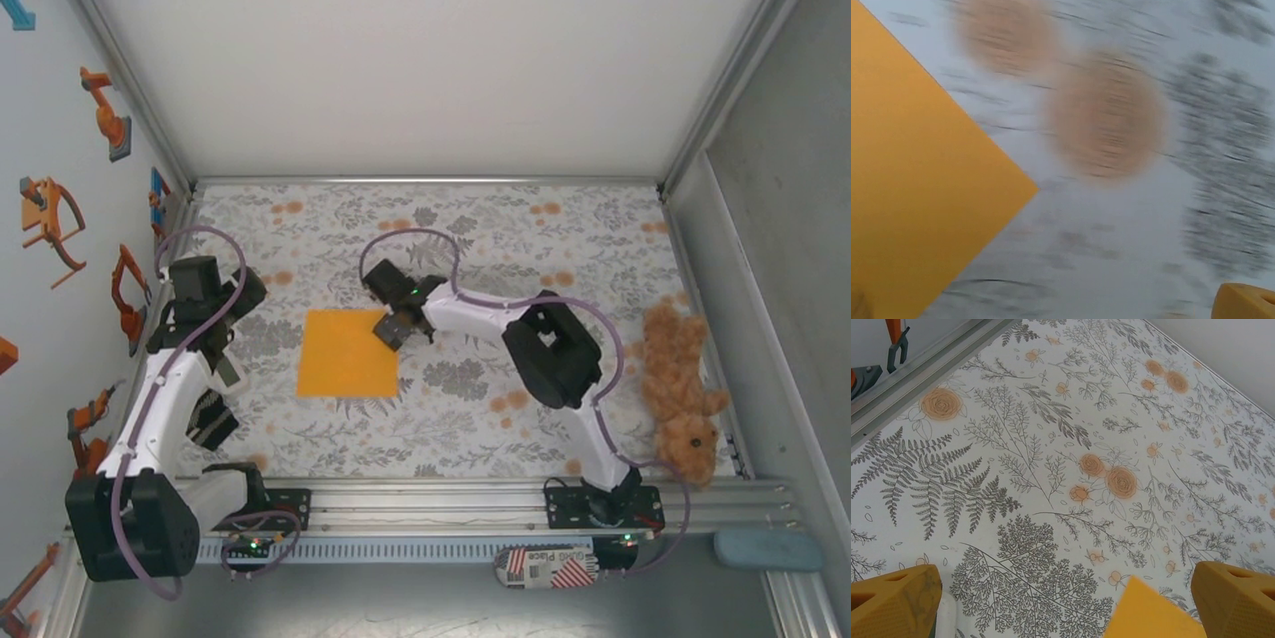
What's the camera's distance to pixel (1191, 299)? Measure in inches. Return JSON.
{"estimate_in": 5.1}
Which is at less depth: pixel (1158, 235) or the paper at (858, 138)? Return JSON.
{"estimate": "paper at (858, 138)"}
Can you tell how far pixel (861, 79) is from the camera? Measure in inches. Return JSON.
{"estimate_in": 3.5}
